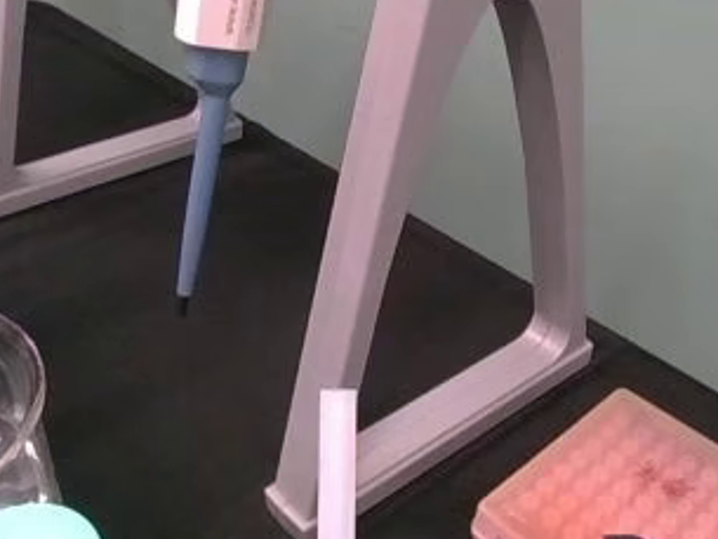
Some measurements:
How far away from the viewer does point <592, 311> sit? A rough figure will do.
Answer: 83 centimetres
What margin of depth does point <401, 307> have over point <278, 431>? A rough figure will do.
Answer: 7 centimetres
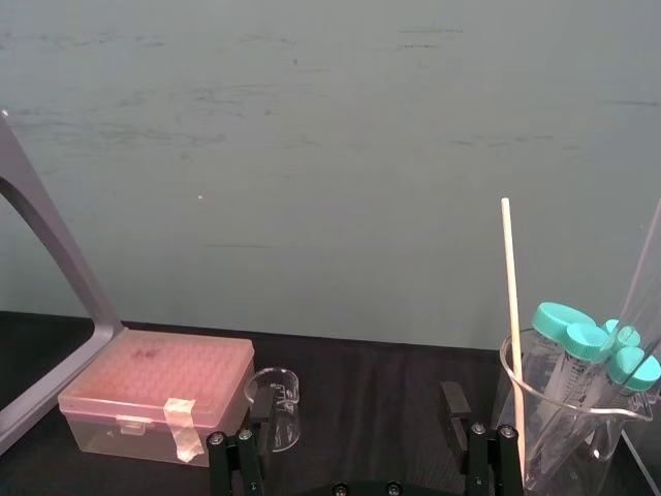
How far away from the viewer does point <433, 215> sit? A rough figure will do.
Answer: 64 centimetres
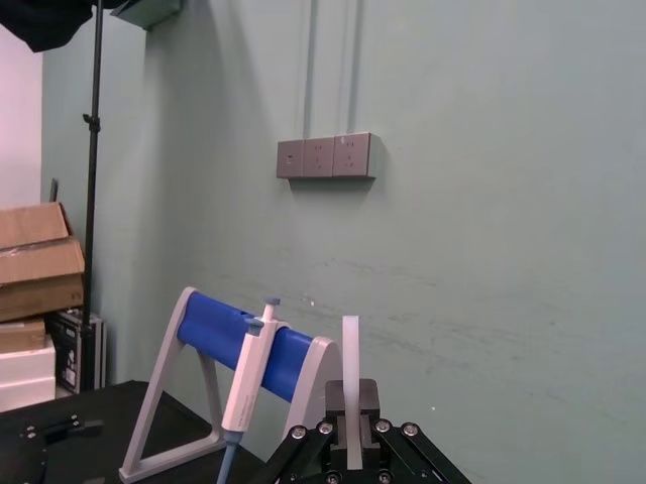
How far away from the viewer does point <525, 254> sit? A rough figure will do.
Answer: 63 centimetres
